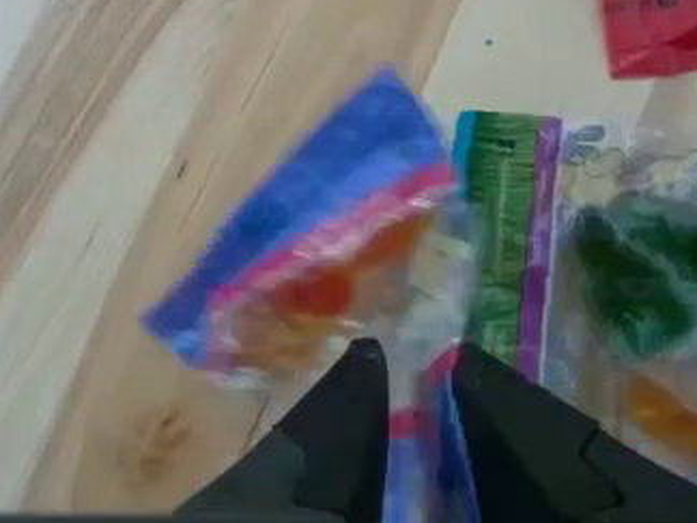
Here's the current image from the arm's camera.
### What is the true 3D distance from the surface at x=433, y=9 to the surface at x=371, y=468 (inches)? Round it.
4 inches

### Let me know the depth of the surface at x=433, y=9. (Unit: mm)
147 millimetres, roughly.

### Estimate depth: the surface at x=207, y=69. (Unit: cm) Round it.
Roughly 15 centimetres from the viewpoint.

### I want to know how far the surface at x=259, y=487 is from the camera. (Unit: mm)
Its depth is about 62 millimetres.

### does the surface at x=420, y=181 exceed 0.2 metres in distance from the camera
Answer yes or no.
no

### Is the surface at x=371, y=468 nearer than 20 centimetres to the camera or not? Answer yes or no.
yes

